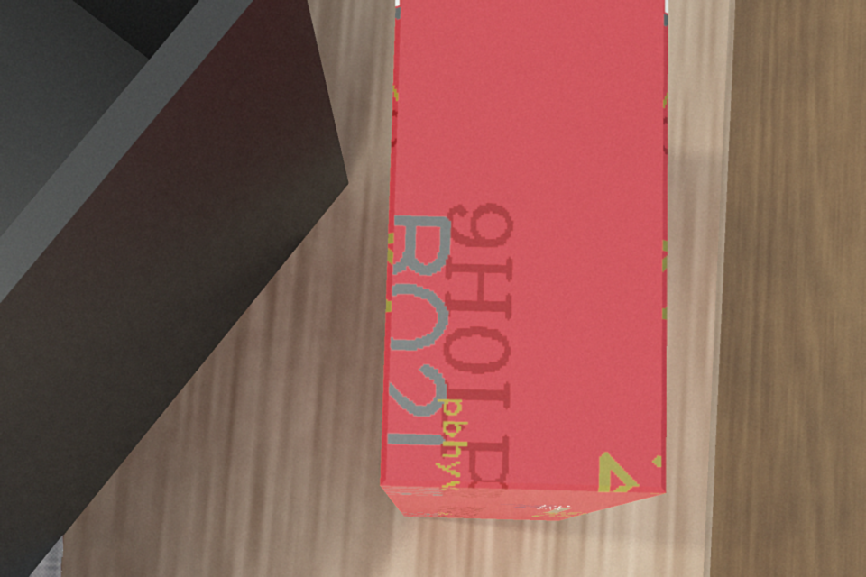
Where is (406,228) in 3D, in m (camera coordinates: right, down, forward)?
(-0.004, -0.008, 0.230)

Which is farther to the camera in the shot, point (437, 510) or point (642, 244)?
point (437, 510)

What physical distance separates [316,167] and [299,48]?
82 mm

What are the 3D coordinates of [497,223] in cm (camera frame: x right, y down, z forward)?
(0.9, -0.9, 23.0)

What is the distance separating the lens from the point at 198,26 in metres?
0.263

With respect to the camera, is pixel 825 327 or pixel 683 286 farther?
pixel 825 327

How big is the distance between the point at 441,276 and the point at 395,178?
0.050 feet

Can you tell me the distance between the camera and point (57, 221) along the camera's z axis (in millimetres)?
258

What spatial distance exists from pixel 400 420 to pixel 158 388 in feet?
0.600

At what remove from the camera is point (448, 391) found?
22.6cm

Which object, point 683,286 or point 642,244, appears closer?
point 642,244

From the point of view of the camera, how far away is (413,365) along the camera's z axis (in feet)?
0.745

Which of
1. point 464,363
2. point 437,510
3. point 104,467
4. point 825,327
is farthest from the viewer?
point 825,327

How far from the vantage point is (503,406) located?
226 mm

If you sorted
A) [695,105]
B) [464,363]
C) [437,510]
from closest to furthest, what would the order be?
[464,363] < [437,510] < [695,105]

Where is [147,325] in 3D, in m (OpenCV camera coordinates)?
(-0.060, 0.008, 0.347)

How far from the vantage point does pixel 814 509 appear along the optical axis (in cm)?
108.0

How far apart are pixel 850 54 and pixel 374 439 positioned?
792mm

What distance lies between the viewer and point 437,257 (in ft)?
0.753

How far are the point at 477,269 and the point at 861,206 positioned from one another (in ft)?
3.044

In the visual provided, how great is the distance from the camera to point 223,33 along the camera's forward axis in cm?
26.2

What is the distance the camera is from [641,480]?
0.737 feet
